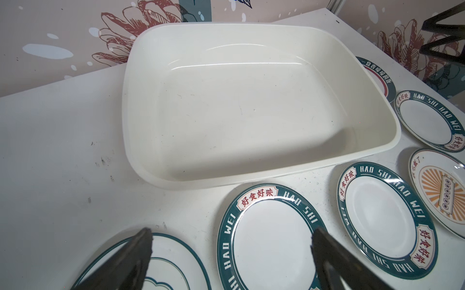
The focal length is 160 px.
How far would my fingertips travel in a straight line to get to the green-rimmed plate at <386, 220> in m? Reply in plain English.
0.362 m away.
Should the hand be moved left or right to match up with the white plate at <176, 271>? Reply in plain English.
Hmm, left.
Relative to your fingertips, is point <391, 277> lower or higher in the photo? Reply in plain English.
Point <391, 277> is lower in the photo.
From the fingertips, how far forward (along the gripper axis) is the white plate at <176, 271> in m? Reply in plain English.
The white plate at <176, 271>: 0.069 m.
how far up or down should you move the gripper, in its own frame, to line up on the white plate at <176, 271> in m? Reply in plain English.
Should be 0.168 m down.
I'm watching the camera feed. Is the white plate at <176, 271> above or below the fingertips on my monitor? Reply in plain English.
In the picture, the white plate at <176, 271> is below the fingertips.
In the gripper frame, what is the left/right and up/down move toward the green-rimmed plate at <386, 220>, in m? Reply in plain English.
It's 0.288 m right and 0.168 m down in the gripper's frame.
